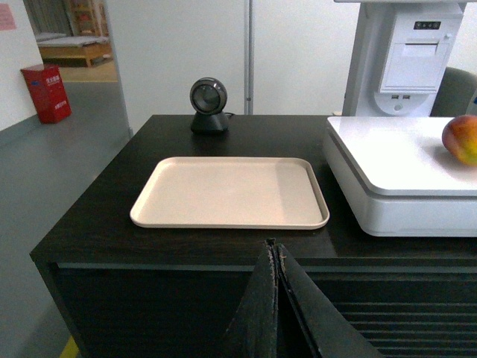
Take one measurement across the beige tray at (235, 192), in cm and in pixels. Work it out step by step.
Physical size: about 30.1 cm
Endpoints: (143, 191), (321, 194)
Apparent size = sqrt((321 - 143)^2 + (194 - 191)^2) = 178 px
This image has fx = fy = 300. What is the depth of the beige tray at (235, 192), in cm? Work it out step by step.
Depth = focal length * physical size / apparent size = 300 * 30.1 / 178 = 50.7 cm
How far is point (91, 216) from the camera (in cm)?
46.6
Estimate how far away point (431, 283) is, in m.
0.397
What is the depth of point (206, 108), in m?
0.736
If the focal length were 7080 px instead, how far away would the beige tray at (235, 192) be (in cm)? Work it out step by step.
Depth = focal length * physical size / apparent size = 7080 * 30.1 / 178 = 1197.2 cm
